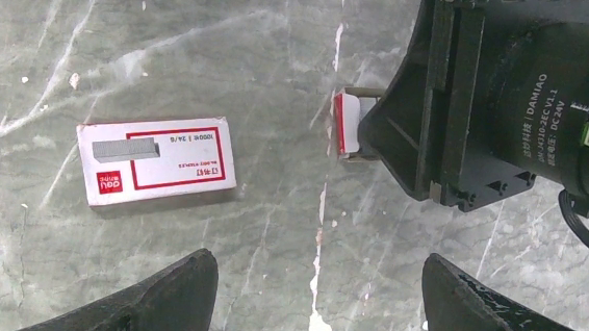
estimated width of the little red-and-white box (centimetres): 4
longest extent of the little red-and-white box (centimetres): 7
